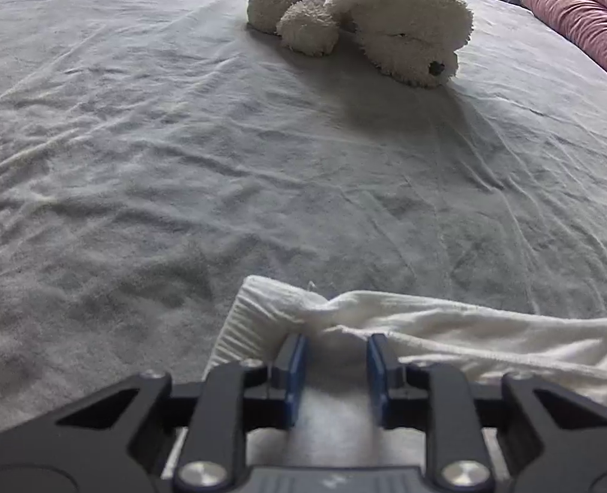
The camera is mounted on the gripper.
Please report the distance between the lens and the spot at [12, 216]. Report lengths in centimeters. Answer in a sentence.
The camera is separated from the spot at [12, 216] by 20.2 cm.

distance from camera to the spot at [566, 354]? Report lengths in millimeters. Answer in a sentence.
From the lens, the spot at [566, 354] is about 182 mm away.

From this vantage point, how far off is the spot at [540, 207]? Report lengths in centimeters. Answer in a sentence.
Relative to the camera, the spot at [540, 207] sits at a depth of 29.4 cm.

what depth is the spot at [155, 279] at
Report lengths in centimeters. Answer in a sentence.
The spot at [155, 279] appears at a camera distance of 19.0 cm.

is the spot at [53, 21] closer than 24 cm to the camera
No

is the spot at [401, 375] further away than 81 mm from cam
Yes

